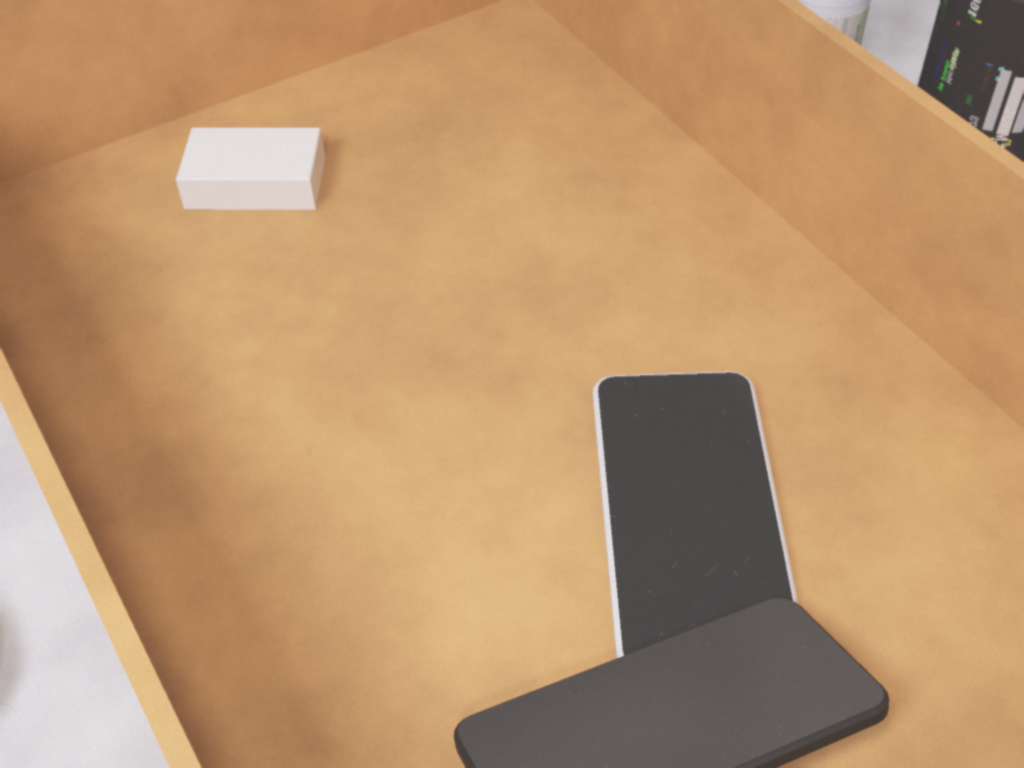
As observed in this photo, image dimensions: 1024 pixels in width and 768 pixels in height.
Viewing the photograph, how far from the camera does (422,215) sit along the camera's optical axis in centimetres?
68.5

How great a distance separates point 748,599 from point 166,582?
0.244 meters

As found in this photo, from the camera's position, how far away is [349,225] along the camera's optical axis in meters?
0.681

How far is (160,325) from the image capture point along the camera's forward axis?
0.636m

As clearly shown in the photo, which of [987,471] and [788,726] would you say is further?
[987,471]

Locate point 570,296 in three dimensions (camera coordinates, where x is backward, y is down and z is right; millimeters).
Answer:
(-643, -44, 30)

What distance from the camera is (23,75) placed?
2.216ft

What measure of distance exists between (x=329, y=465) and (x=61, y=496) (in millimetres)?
167

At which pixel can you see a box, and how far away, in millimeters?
[252, 168], 679 millimeters

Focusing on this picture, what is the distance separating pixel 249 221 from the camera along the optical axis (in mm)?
685

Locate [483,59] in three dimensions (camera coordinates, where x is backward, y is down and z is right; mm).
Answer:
(-777, -199, -18)

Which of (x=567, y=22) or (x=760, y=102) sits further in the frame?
(x=567, y=22)

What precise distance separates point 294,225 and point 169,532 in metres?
0.200

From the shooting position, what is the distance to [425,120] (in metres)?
0.739

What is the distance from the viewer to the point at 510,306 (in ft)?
2.097

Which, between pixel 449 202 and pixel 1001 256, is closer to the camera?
pixel 1001 256

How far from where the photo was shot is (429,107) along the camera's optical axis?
0.747 meters

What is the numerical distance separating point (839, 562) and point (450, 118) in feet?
1.161
